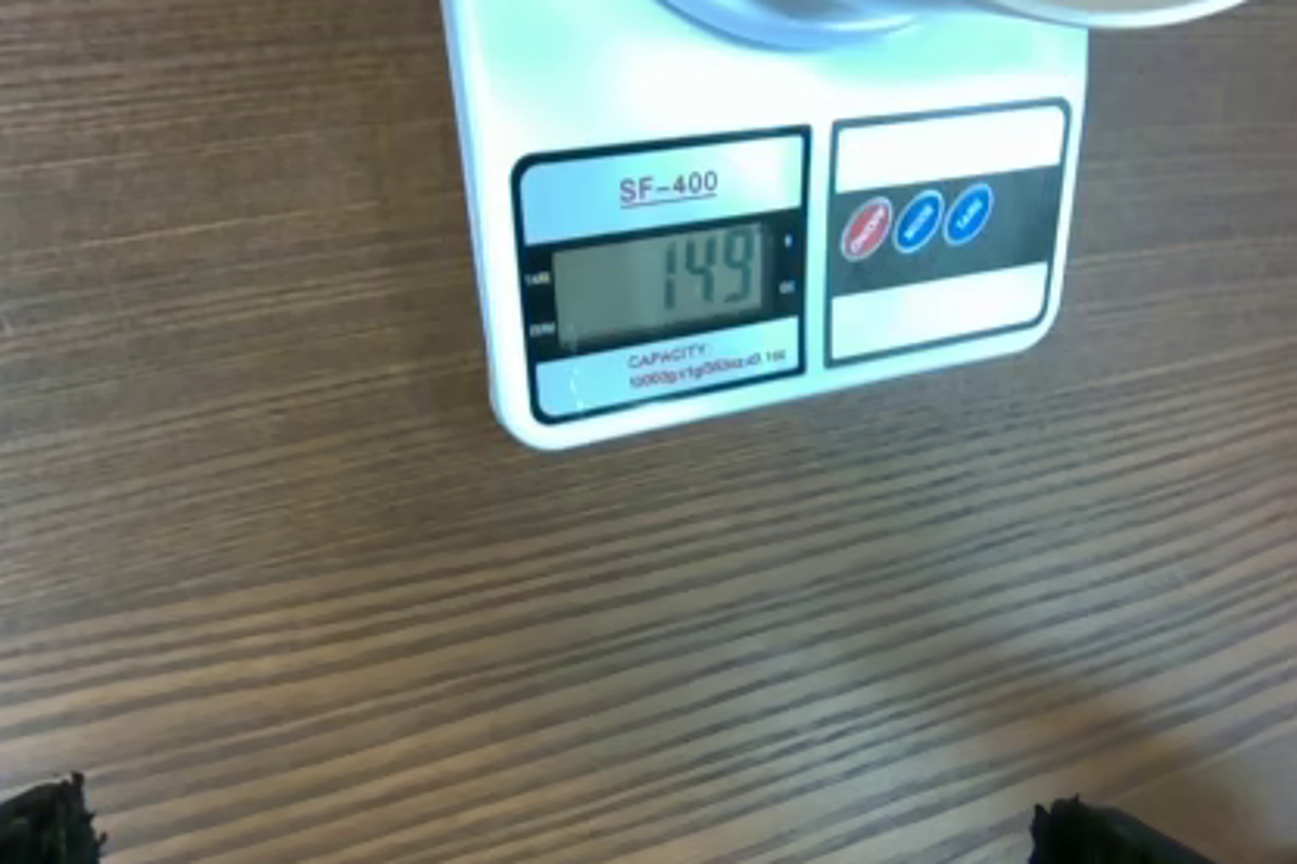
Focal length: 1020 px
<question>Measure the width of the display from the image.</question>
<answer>Roughly 0.8 inches</answer>
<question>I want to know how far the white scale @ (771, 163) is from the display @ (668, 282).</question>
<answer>Roughly 1.3 inches</answer>
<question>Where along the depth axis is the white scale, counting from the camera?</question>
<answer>Roughly 8.4 inches</answer>
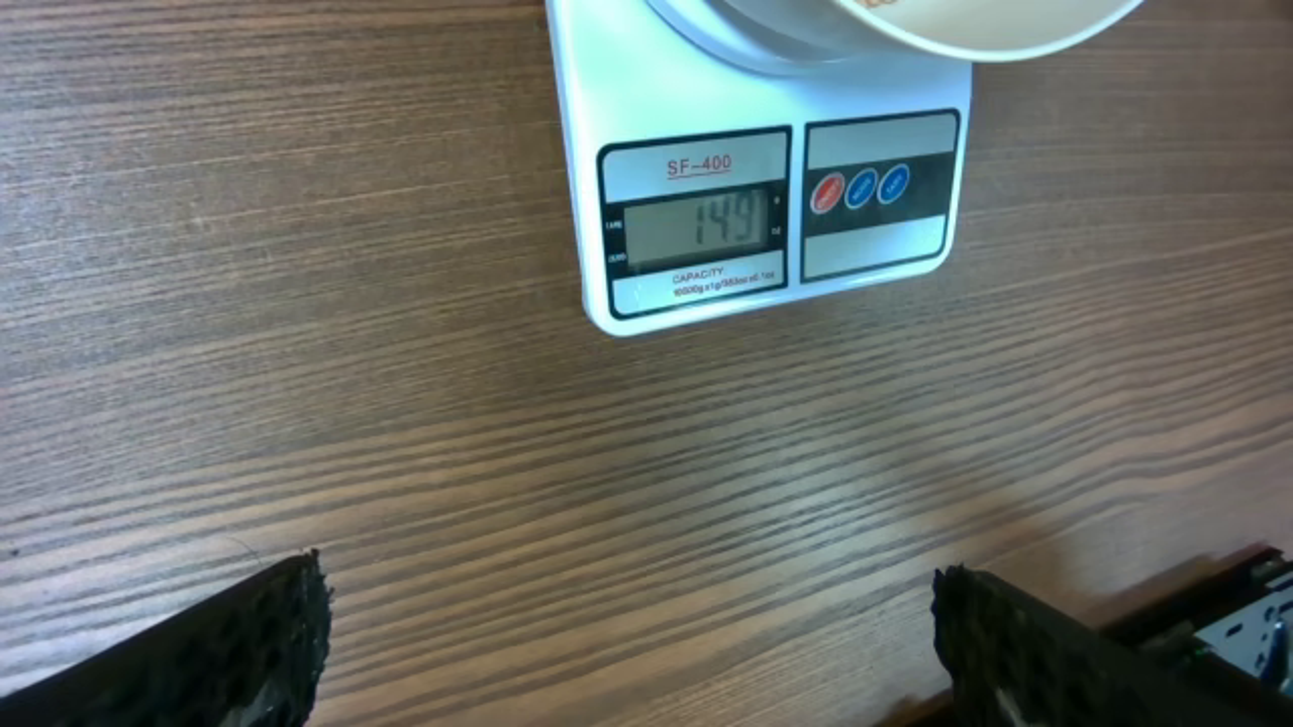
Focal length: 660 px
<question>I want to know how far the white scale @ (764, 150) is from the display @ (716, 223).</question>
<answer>Roughly 1.1 inches</answer>
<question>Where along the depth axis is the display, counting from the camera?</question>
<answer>Roughly 8.5 inches</answer>
